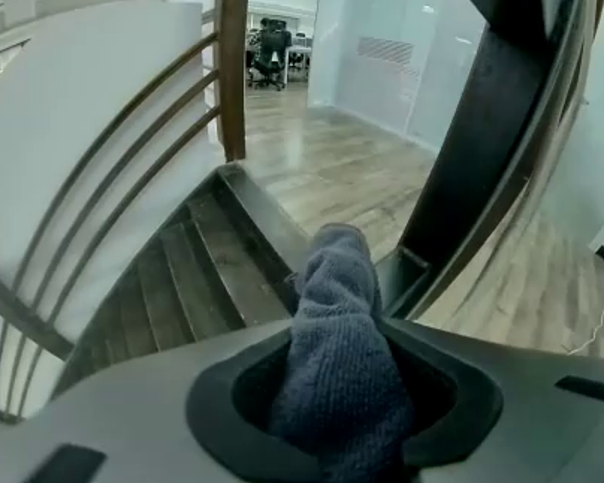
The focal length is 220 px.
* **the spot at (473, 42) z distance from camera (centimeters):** 110.6
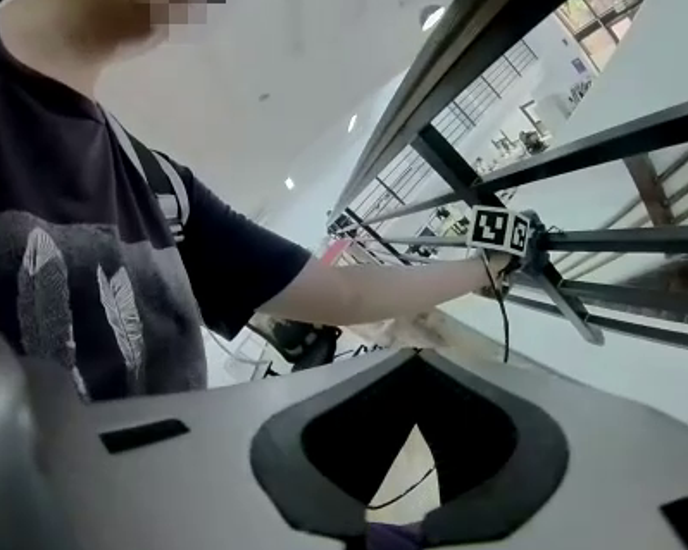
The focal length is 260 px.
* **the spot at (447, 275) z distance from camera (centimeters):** 38.1
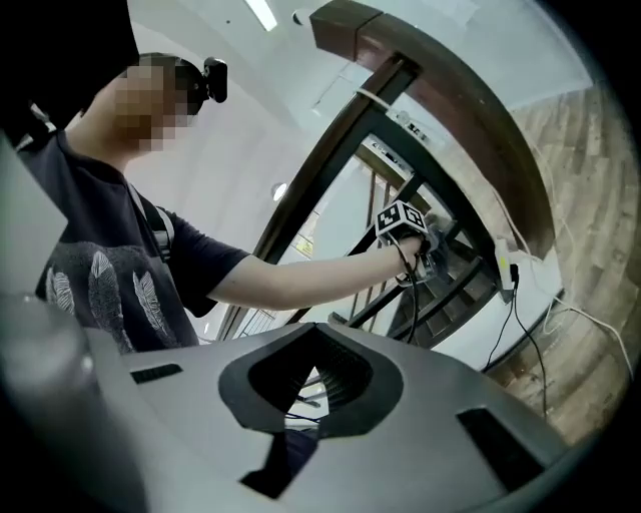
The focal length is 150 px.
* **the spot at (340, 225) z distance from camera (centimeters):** 177.4
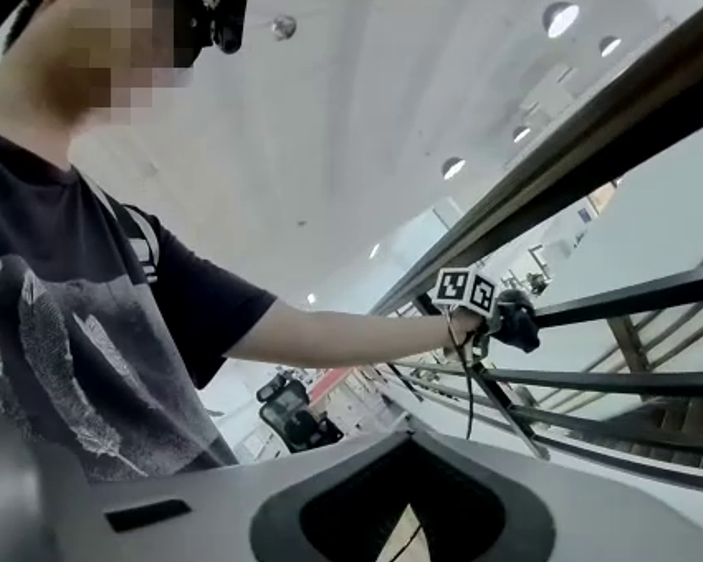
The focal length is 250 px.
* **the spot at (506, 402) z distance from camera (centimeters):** 62.7
